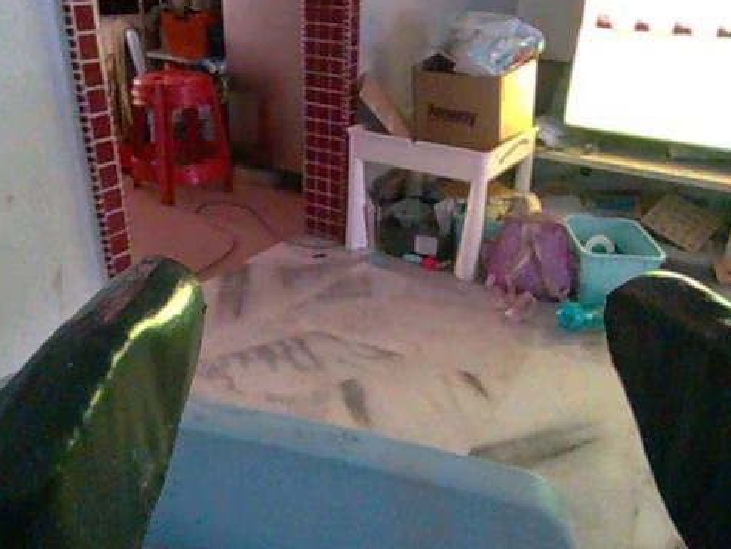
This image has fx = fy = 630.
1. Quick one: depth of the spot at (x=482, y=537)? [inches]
~12.8 in
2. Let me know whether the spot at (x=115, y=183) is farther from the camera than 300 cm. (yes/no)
No
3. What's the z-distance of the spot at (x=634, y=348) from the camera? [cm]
~9.3 cm
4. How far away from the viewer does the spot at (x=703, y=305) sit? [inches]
~3.2 in
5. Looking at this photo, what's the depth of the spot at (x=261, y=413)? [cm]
~36.7 cm
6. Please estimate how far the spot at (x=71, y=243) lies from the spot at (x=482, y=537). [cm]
~110.0 cm
